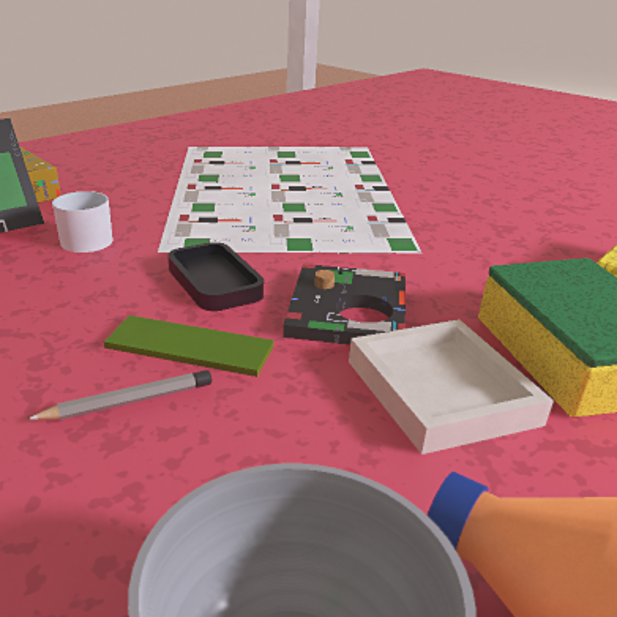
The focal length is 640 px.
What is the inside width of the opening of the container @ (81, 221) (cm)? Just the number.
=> 4
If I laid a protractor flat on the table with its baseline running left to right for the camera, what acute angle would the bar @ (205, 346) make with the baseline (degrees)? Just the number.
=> 14
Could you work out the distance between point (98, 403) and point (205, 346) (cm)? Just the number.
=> 8
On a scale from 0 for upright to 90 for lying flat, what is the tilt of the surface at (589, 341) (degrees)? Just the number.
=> 89
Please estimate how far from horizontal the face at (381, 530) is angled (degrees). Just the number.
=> 78
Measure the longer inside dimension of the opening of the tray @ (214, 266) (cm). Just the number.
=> 7
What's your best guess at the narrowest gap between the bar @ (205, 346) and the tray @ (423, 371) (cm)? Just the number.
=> 5
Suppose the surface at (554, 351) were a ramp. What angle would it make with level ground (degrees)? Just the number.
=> 88
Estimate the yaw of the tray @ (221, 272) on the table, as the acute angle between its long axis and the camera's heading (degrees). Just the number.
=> 31
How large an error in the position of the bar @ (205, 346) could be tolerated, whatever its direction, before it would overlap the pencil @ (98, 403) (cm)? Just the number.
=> 1
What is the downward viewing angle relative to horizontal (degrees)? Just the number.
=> 29
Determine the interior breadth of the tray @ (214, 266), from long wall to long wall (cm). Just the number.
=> 4
